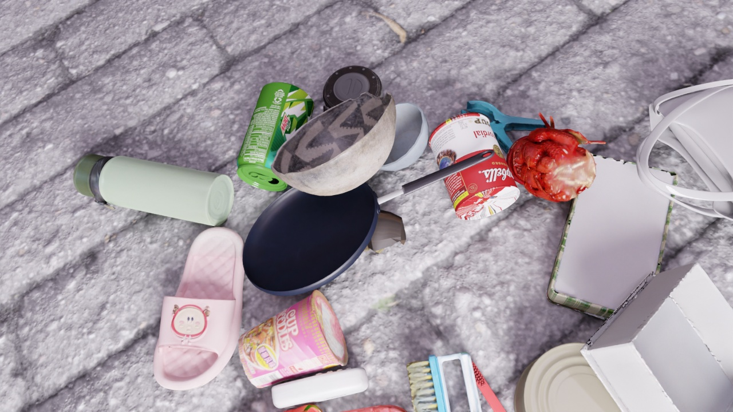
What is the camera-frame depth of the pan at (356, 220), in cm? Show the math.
Edges: (249, 280), (490, 151)
Physical span across the view ≈ 35.4 cm
Apparent span = √((490 - 249)² + (280 - 151)²) = 273 px
Focal length ≈ 530 px
Distance from the camera = focal length · physical span / apparent span = 530 · 35.4 / 273 = 68.7 cm
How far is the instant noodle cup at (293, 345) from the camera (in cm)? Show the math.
Edges: (239, 357), (339, 324)
Physical span across the view ≈ 12.9 cm
Apparent span = √((339 - 239)² + (357 - 324)²) = 105 px
Distance from the camera = focal length · physical span / apparent span = 530 · 12.9 / 105 = 65.1 cm
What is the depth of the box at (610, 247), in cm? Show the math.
Edges: (635, 164), (593, 316)
Physical span across the view ≈ 19.7 cm
Apparent span = √((635 - 593)² + (316 - 164)²) = 158 px
Distance from the camera = focal length · physical span / apparent span = 530 · 19.7 / 158 = 66.1 cm
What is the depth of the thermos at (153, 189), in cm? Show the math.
Edges: (74, 172), (233, 203)
Physical span across the view ≈ 23.8 cm
Apparent span = √((233 - 74)² + (203 - 172)²) = 162 px
Distance from the camera = focal length · physical span / apparent span = 530 · 23.8 / 162 = 77.9 cm
